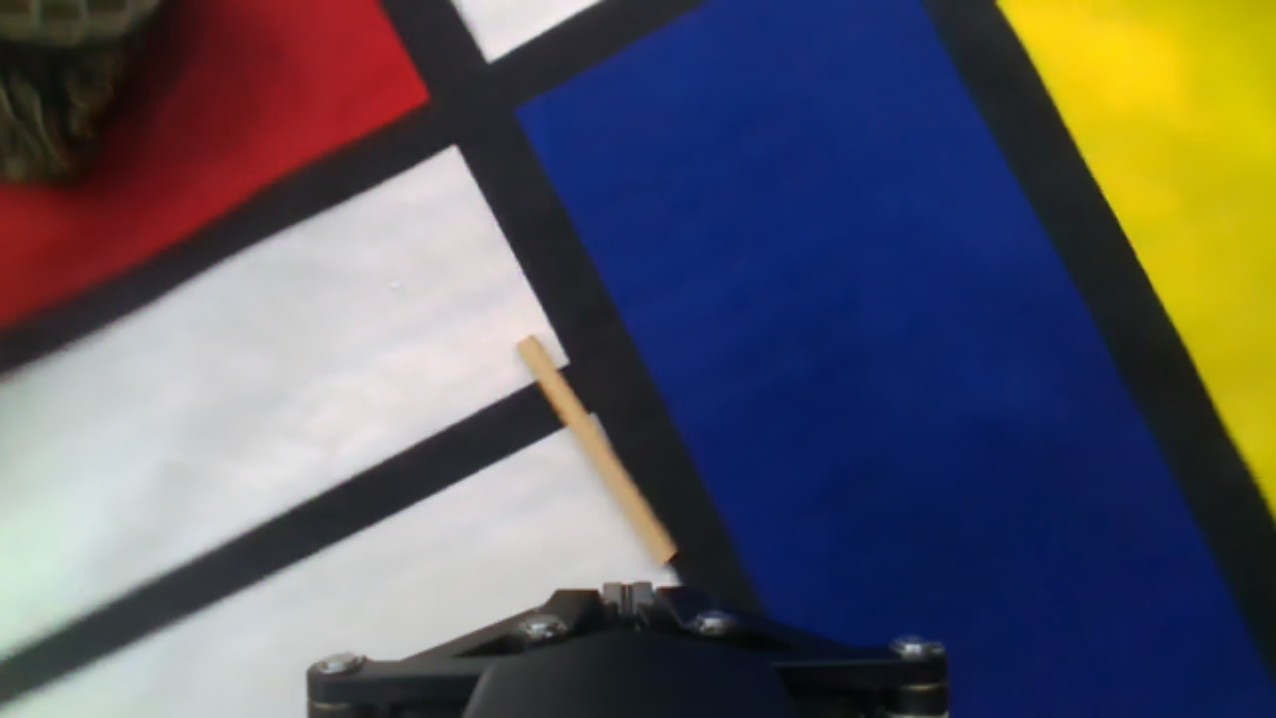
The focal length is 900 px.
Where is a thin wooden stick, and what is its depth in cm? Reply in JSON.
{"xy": [561, 395], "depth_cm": 34.8}
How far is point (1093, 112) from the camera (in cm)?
34.7
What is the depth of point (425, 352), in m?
0.353
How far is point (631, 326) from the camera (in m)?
0.351
